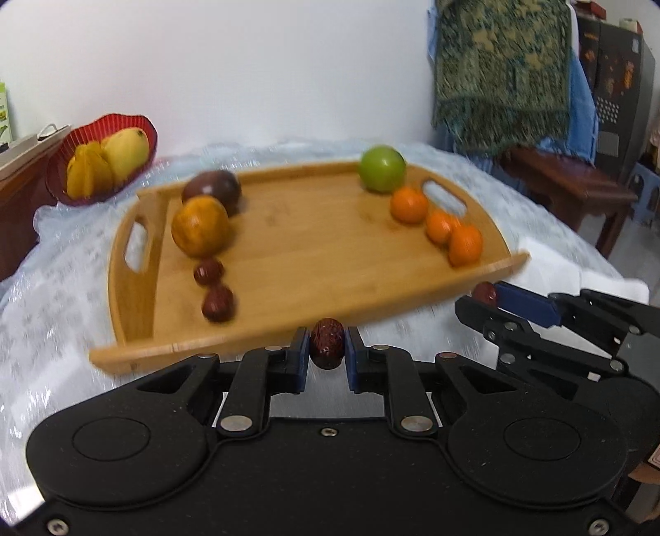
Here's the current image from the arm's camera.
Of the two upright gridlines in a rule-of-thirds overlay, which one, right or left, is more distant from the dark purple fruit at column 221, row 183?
right

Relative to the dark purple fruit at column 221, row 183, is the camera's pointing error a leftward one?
no

